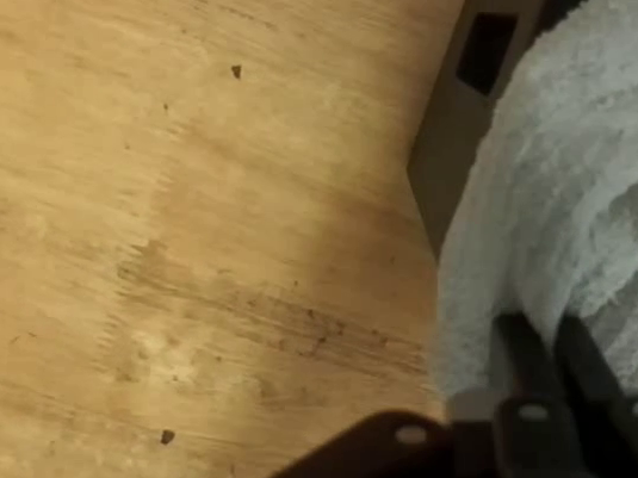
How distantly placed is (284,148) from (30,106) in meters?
0.089

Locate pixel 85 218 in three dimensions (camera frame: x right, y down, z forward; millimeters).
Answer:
(-84, -7, 322)

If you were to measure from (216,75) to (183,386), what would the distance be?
119mm

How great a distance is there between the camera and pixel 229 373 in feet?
1.102

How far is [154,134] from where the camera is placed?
0.313 meters

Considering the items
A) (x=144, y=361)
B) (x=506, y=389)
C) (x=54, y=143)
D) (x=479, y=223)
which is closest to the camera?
(x=506, y=389)

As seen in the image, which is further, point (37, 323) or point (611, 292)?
point (37, 323)

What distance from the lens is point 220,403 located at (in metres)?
0.339

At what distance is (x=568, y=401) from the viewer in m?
0.139

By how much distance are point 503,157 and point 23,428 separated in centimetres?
25.3

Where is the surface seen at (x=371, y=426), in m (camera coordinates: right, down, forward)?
(0.007, 0.026, 0.121)

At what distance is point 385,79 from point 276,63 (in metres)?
0.038

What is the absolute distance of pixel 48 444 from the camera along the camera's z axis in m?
0.347

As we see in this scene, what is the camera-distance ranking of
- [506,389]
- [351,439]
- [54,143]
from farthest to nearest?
[54,143], [506,389], [351,439]

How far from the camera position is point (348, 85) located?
0.306 meters

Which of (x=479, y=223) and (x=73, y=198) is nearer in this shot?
(x=479, y=223)

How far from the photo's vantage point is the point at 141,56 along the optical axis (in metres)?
0.307

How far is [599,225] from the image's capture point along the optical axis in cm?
16.0

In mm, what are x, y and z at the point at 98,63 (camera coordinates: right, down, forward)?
(-75, -60, 308)

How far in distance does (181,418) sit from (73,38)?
0.146 metres

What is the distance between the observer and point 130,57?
30.7cm

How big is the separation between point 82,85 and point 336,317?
122 millimetres

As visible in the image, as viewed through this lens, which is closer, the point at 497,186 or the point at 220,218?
the point at 497,186
